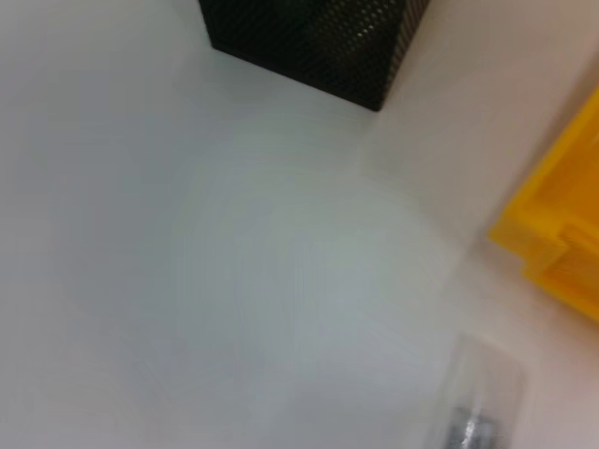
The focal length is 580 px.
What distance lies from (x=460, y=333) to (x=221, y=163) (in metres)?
0.10

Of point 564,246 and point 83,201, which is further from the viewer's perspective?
point 83,201

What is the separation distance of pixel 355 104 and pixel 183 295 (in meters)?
0.09

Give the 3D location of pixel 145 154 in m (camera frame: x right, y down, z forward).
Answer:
(-0.057, -0.026, 0.216)

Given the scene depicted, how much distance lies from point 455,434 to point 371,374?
0.03 metres

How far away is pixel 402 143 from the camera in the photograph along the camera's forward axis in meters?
0.22

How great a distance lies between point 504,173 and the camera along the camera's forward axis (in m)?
0.21

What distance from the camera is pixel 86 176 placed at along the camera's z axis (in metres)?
0.21

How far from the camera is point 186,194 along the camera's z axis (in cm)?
21.2

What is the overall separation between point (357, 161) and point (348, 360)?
7.1 cm

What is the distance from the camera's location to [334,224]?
8.17 inches

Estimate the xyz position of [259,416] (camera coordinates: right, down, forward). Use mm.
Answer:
(-13, 62, 189)

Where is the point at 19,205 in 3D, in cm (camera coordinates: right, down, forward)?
(-10.0, -0.7, 21.2)

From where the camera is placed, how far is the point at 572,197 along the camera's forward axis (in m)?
0.21

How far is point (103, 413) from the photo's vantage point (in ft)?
0.63

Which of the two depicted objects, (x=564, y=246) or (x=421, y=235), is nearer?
(x=564, y=246)

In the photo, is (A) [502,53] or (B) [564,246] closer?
(B) [564,246]

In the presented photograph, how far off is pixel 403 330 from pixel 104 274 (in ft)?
0.34

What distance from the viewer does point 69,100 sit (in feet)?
0.73

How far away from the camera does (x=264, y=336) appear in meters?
0.20

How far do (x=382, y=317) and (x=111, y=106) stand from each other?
127mm
